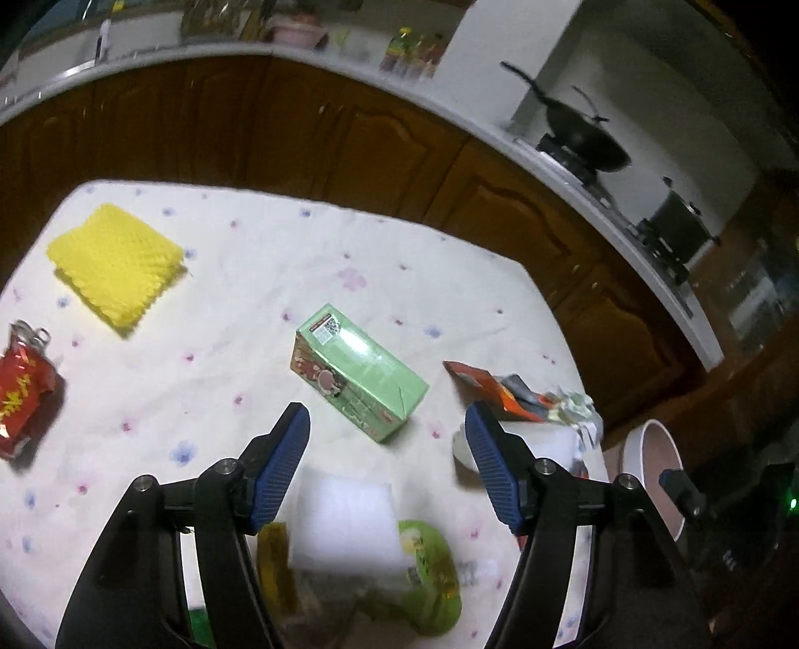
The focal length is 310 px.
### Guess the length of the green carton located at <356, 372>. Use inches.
3.4 in

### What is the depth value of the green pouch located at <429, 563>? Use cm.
14.8 cm

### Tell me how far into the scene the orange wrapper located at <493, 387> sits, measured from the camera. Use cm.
22.0 cm

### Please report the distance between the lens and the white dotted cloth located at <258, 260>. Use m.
0.261 m

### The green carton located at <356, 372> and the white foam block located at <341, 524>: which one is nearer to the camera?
The white foam block

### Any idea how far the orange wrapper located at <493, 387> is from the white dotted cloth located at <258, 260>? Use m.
0.228 m

